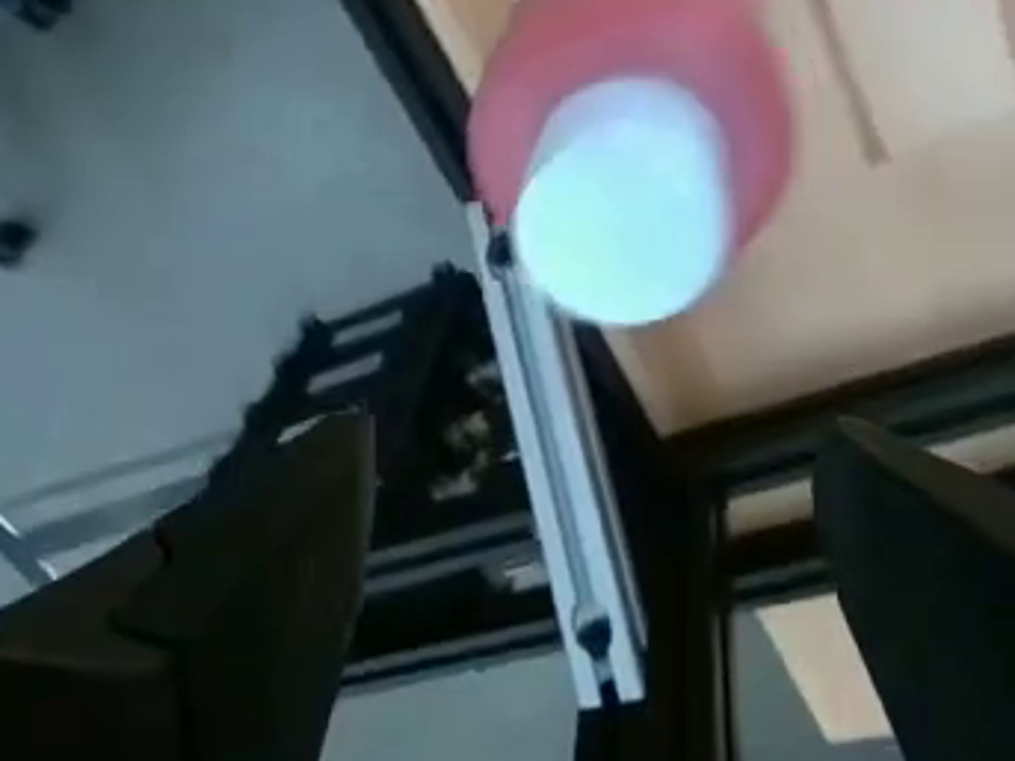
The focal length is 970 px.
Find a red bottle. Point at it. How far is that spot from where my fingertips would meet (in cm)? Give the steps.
Where the fingertips would meet: pixel (601, 455), depth ≈ 10.9 cm
Red bottle: pixel (628, 125), depth ≈ 12.0 cm
Ahead = object depth − fingertip depth = 12.0 − 10.9 = 1.1 cm
Right of the fingertips ≈ 0.5 cm
Down from the fingertips ≈ -3.9 cm
Distance = √(ahead² + right² + down²) = √(1.1² + 0.5² + (-3.9)²) = 4.1 cm
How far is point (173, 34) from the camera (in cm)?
113.1
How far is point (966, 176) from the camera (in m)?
0.275
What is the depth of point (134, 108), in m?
1.194
